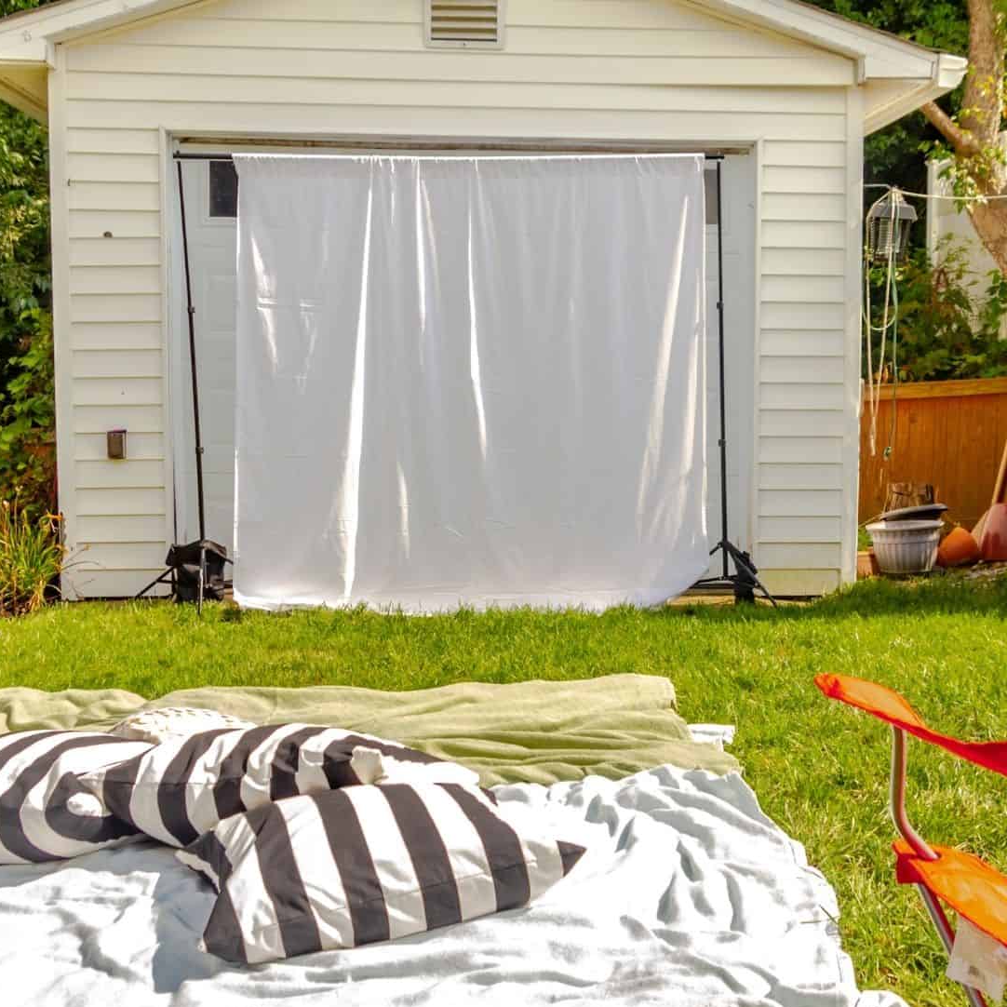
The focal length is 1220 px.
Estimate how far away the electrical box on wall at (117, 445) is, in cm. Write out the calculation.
Edges: (116, 428), (116, 461)
Physical span ~ 16.6 cm
Apparent span = 461 - 428 = 33 px
Depth = focal length * physical span / apparent span = 1220 * 16.6 / 33 = 613.7 cm
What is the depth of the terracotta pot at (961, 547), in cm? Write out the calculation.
Edges: (937, 549), (979, 549)
Physical span ~ 26.1 cm
Apparent span = 979 - 937 = 42 px
Depth = focal length * physical span / apparent span = 1220 * 26.1 / 42 = 758.1 cm
